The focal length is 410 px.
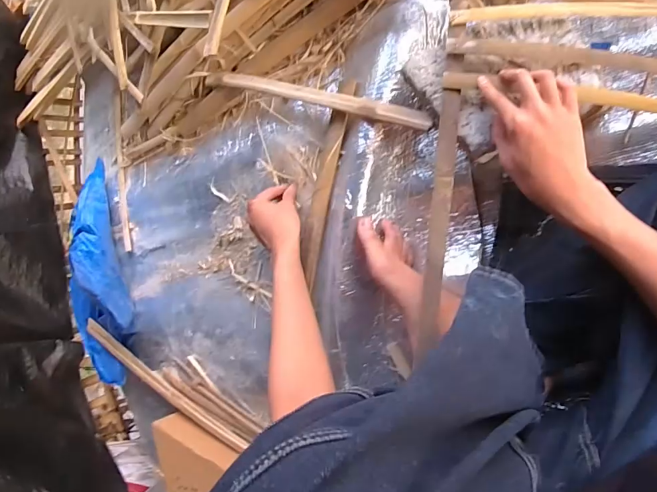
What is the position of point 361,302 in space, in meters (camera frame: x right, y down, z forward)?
(0.047, 0.083, 0.597)

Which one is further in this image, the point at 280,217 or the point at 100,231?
the point at 100,231

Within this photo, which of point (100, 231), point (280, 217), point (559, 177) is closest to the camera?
point (559, 177)

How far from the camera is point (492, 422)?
0.758ft

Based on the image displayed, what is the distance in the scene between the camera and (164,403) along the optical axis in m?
0.96

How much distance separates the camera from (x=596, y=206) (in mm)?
305

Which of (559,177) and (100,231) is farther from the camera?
(100,231)

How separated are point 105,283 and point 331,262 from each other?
60.9 centimetres

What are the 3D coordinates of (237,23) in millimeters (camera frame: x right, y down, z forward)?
(-175, -376, 634)

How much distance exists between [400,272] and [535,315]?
0.17 meters

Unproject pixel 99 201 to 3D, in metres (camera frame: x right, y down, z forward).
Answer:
(-0.601, -0.089, 0.948)

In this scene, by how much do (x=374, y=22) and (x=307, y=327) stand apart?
0.45 meters

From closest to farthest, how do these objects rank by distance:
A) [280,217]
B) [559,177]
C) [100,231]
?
[559,177], [280,217], [100,231]

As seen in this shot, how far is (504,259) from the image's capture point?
48.3 centimetres

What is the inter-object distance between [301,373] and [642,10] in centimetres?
56.9

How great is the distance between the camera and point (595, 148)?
0.42 m

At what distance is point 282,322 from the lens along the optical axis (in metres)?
0.48

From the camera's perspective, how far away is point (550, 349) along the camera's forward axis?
44.2 cm

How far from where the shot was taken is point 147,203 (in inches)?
35.55

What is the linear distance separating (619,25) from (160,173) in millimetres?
908

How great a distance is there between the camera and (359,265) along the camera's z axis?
0.58m

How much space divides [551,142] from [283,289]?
34.7cm
